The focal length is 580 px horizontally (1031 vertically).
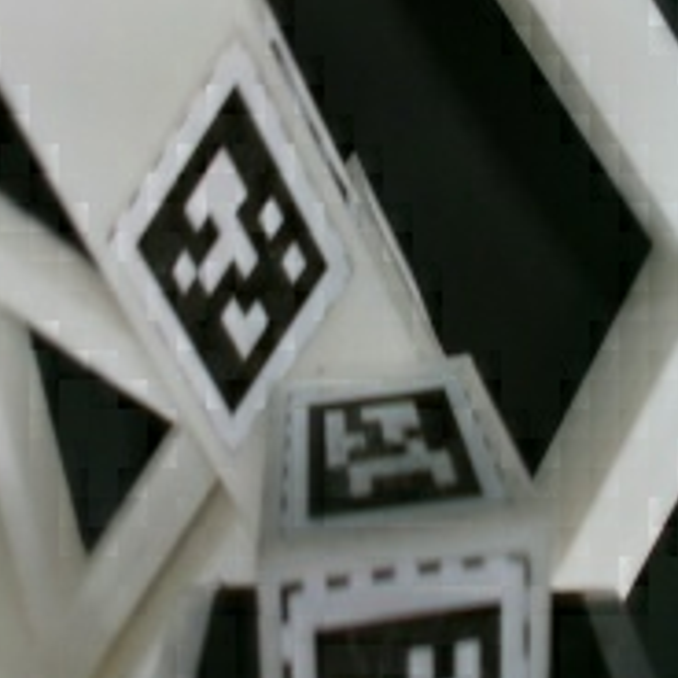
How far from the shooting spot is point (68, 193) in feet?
0.272

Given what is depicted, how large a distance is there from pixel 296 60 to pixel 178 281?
101mm

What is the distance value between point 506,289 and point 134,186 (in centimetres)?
13.6

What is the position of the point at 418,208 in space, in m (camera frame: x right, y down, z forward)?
(0.025, -0.024, 0.185)

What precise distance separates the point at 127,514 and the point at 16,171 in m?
0.112

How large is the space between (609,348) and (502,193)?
4.6 cm

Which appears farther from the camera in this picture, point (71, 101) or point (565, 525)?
point (565, 525)

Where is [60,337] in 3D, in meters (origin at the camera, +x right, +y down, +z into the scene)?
(-0.044, 0.000, 0.094)

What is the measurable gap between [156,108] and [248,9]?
1.5 cm

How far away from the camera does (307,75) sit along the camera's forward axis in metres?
0.177

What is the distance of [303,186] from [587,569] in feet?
0.428

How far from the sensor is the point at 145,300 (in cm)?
8.6

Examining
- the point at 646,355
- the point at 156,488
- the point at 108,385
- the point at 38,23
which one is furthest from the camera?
the point at 108,385

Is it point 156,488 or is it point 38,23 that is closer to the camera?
point 38,23

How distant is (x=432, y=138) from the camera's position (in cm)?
18.1

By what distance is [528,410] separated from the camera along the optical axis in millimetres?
197

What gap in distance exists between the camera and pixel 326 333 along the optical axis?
0.087 m

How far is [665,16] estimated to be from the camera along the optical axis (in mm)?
177

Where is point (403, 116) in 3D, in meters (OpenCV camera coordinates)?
(0.020, -0.039, 0.180)

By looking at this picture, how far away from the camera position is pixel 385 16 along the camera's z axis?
17.5 cm

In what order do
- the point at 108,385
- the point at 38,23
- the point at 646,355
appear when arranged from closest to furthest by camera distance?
the point at 38,23 → the point at 646,355 → the point at 108,385

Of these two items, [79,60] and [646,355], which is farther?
[646,355]

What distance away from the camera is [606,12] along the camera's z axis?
147 mm
